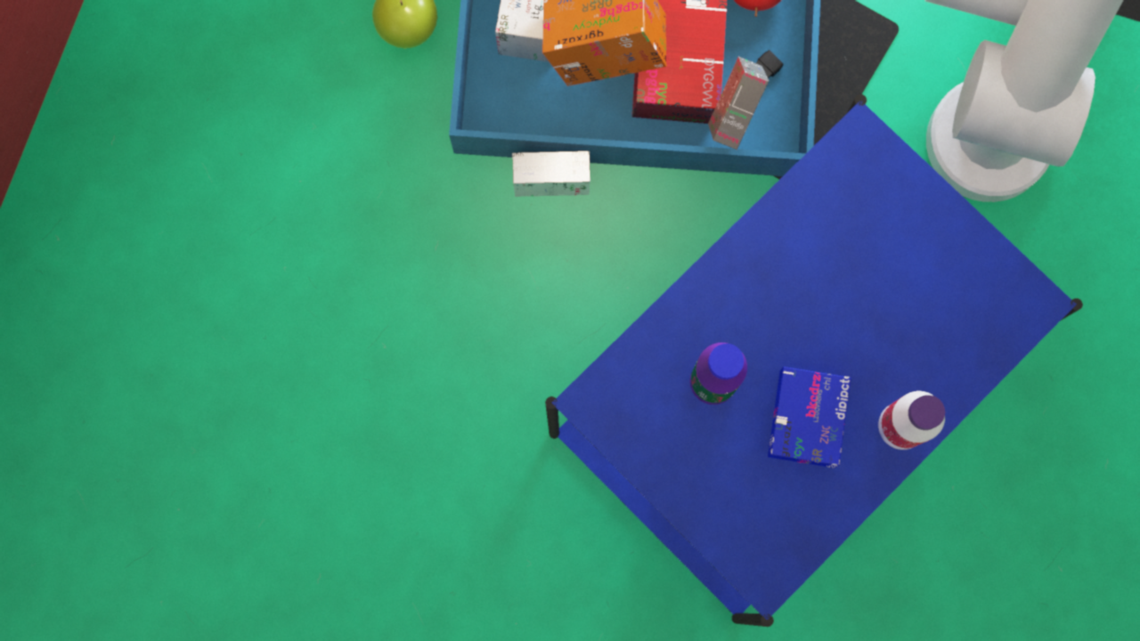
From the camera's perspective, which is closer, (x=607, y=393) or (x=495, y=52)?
(x=607, y=393)

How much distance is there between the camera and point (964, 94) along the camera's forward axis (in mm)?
1768

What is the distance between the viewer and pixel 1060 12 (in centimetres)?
158.7

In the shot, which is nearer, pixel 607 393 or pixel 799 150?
pixel 607 393

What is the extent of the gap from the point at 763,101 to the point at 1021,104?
0.32 m

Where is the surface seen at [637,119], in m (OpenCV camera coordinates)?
(0.077, -0.230, 1.890)

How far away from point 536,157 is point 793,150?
298 mm

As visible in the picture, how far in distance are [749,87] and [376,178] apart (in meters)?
0.44

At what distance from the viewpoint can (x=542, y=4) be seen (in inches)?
72.20

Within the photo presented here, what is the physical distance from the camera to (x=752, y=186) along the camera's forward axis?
6.177 feet

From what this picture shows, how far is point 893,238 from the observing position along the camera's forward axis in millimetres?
1582

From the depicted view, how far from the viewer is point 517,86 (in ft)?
6.22

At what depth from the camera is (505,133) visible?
5.948 ft

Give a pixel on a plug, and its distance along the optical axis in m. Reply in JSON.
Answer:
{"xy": [769, 63], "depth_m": 1.886}

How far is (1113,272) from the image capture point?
6.121 feet

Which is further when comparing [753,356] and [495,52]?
[495,52]

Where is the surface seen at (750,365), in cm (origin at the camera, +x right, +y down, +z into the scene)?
(17.1, 4.3, 156.1)

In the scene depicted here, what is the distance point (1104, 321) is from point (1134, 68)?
0.988 ft
